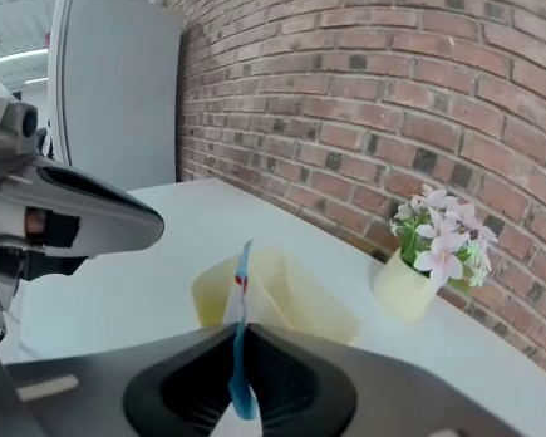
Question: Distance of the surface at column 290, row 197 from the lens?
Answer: 549 mm

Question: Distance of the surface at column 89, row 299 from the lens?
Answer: 174 mm

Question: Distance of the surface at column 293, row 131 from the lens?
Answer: 490 mm

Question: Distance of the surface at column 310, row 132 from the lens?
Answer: 460 mm

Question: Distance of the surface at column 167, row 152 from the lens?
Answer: 807 mm

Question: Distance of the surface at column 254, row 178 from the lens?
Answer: 626 mm

